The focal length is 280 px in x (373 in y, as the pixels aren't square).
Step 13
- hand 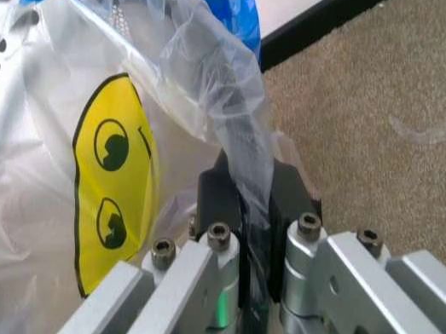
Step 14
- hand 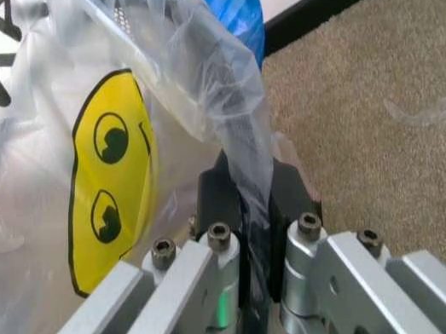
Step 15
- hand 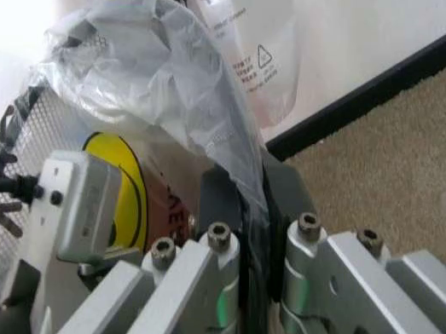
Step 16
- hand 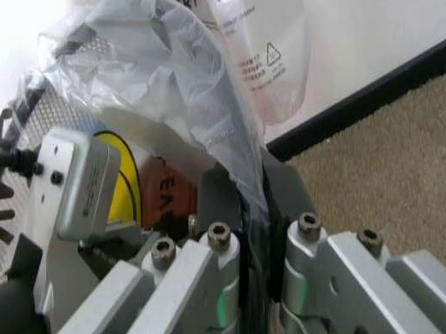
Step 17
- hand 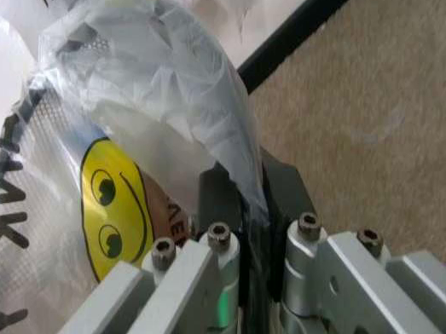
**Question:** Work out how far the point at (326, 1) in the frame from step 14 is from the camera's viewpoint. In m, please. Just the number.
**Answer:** 0.434

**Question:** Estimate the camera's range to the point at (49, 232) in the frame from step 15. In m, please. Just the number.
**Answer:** 0.131

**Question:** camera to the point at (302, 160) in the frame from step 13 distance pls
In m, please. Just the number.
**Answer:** 0.416

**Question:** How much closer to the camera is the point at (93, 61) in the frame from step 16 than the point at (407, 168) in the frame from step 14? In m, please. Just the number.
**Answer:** 0.194

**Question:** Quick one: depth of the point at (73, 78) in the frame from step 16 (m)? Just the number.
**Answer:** 0.162

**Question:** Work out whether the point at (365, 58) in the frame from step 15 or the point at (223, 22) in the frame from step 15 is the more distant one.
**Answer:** point at (365, 58) in the frame from step 15

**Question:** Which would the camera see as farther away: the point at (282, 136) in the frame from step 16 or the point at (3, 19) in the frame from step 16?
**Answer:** point at (282, 136) in the frame from step 16

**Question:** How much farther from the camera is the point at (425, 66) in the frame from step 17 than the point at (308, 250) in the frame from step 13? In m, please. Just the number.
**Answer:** 0.265

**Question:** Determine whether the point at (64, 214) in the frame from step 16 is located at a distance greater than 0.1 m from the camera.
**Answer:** Yep

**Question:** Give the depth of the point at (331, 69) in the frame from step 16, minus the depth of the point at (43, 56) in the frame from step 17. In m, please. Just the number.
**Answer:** 0.290

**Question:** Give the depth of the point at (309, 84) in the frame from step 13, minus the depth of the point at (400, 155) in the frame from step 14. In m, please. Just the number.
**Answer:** 0.091

